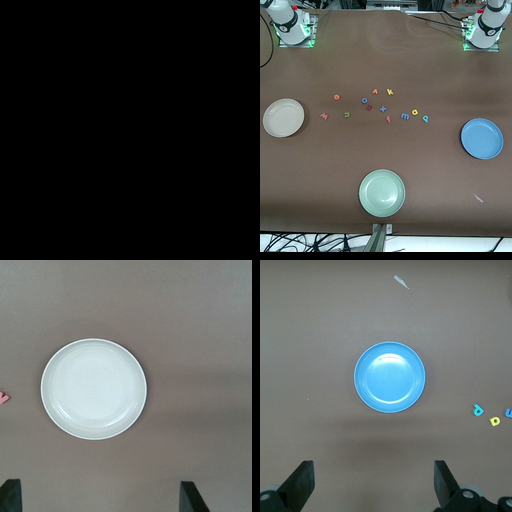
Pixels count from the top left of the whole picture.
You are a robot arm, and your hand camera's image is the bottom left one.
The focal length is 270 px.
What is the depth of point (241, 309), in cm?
49.6
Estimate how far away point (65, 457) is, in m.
0.571
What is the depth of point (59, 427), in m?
0.533
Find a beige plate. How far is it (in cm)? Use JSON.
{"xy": [93, 388], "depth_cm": 52.4}
